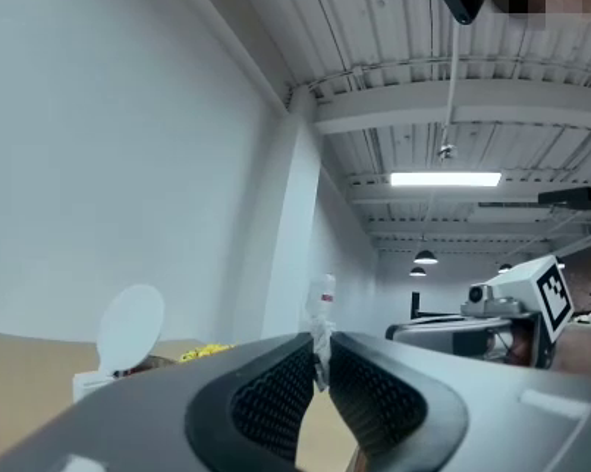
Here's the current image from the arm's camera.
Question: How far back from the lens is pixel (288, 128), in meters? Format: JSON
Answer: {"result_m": 1.58}

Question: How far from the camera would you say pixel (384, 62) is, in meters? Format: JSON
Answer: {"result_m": 1.32}

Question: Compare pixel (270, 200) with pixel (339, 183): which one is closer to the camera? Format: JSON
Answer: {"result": "pixel (270, 200)"}

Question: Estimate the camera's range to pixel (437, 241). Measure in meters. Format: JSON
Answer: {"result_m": 3.72}

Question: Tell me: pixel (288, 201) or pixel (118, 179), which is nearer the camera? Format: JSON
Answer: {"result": "pixel (118, 179)"}

